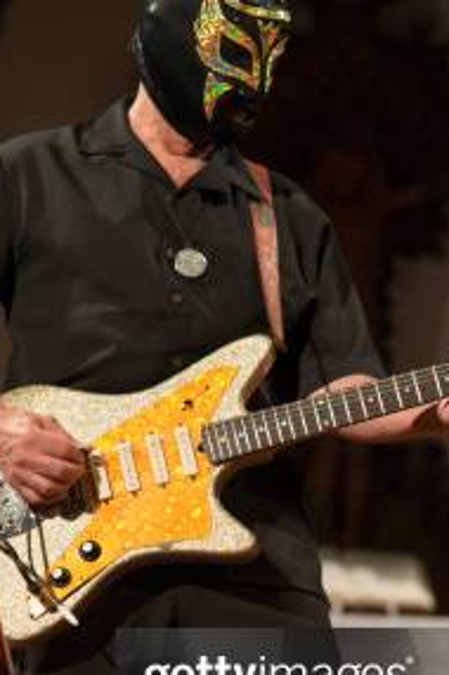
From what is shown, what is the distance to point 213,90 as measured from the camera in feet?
10.1

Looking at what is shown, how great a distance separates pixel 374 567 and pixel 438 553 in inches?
11.5

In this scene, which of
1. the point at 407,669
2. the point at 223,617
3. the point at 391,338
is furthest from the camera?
the point at 391,338

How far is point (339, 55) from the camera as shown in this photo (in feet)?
22.1

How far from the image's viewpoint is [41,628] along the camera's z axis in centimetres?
292

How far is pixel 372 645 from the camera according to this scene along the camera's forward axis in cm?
374

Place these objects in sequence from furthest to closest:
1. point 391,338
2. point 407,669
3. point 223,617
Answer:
point 391,338, point 407,669, point 223,617

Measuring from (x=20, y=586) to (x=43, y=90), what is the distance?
4.11m

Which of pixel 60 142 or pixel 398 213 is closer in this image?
pixel 60 142

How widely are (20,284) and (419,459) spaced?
363 cm

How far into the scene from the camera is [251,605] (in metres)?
2.92

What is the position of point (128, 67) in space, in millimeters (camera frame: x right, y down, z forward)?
(-318, -898, 6912)

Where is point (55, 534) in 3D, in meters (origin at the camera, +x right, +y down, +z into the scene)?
(-0.25, 0.29, 3.00)

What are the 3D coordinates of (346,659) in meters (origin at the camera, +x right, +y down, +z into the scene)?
(0.20, 0.52, 3.30)

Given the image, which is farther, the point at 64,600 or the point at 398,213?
the point at 398,213

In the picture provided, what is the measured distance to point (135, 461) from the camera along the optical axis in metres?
3.02

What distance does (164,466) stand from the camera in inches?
119

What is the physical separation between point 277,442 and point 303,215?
0.43m

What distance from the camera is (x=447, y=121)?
6.73 meters

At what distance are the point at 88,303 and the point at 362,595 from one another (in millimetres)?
3298

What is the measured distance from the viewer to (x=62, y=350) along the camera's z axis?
10.1 ft

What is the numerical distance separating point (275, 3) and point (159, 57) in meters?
0.19

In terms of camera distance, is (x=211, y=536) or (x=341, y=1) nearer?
(x=211, y=536)
